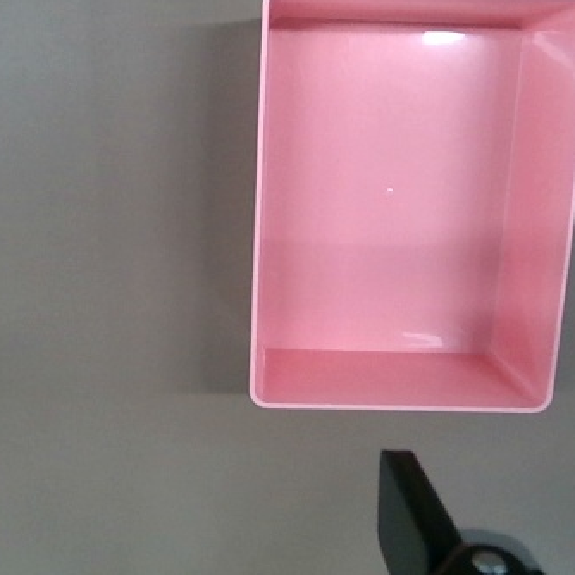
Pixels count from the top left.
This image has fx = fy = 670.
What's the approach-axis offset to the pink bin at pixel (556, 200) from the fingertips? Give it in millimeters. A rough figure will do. 357 millimeters
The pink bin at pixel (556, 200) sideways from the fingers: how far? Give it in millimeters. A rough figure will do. 266 millimeters right
